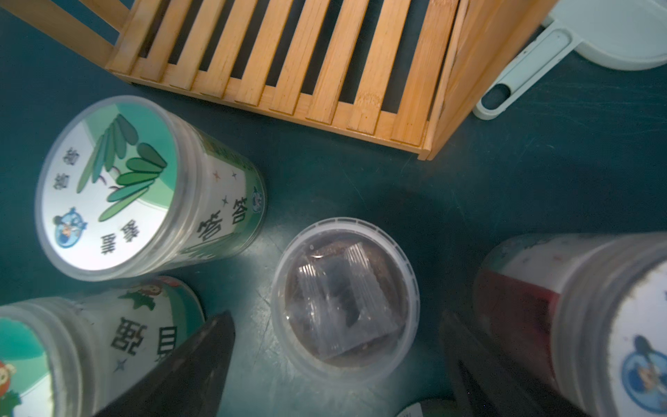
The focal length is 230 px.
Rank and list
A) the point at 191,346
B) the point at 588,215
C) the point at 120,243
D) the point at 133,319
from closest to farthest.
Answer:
the point at 191,346
the point at 120,243
the point at 133,319
the point at 588,215

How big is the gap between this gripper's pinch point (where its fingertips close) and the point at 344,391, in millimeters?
101

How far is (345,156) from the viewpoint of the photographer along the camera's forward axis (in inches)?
7.36

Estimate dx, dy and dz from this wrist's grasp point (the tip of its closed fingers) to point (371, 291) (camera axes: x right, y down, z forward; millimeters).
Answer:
(17, -8, 16)

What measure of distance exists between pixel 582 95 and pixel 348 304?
0.713 ft

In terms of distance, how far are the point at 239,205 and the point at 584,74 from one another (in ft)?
0.862

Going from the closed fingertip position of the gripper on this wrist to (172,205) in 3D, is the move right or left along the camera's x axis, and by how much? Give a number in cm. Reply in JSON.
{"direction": "left", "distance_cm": 7.4}

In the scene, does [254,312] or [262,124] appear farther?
[262,124]

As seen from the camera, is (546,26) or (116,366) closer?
(116,366)

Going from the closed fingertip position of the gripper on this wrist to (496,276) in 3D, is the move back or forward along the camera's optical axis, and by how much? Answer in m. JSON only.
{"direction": "forward", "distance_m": 0.035}

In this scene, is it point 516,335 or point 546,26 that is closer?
point 516,335

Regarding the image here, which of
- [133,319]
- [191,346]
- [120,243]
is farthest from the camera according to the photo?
[133,319]

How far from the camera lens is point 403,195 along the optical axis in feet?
0.578

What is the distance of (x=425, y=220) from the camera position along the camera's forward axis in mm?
171

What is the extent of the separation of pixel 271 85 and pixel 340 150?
0.075m

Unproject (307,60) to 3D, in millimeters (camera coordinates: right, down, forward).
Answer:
(-21, -98, 183)

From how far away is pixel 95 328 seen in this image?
11.8 centimetres

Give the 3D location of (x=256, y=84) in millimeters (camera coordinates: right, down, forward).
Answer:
(-62, -82, 185)

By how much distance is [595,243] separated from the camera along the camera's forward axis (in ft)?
0.296

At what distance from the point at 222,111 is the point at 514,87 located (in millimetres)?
235

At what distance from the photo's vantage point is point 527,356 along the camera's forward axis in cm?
10.1

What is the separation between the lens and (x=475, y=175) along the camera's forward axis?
171mm

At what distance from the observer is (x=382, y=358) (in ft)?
0.343

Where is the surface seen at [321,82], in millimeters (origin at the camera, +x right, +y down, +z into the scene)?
(-10, -80, 178)

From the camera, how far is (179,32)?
0.680 feet

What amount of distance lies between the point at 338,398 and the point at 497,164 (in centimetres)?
19.1
